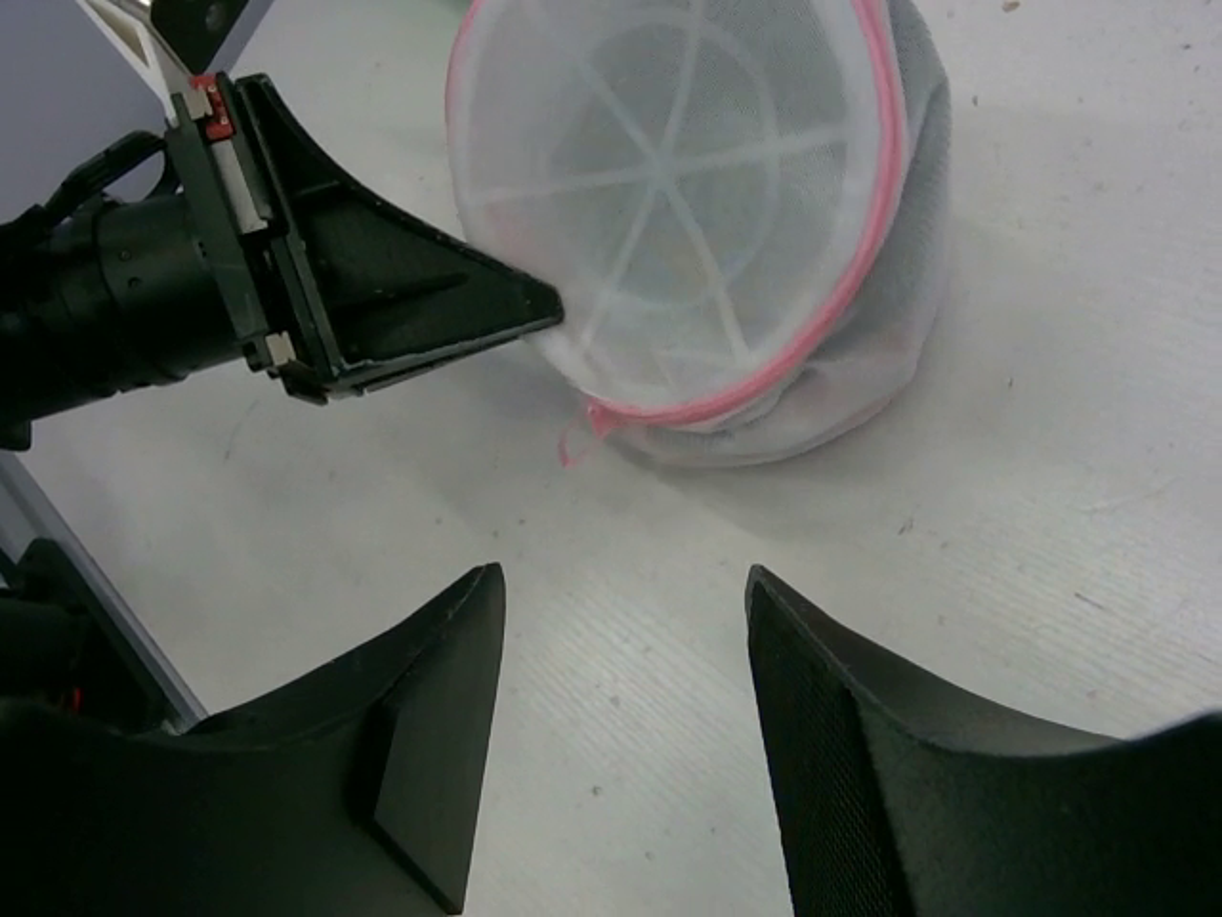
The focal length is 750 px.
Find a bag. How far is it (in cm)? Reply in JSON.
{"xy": [718, 170], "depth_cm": 23.2}
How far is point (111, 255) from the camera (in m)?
0.227
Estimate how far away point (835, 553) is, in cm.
28.9
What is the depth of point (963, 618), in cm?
26.3
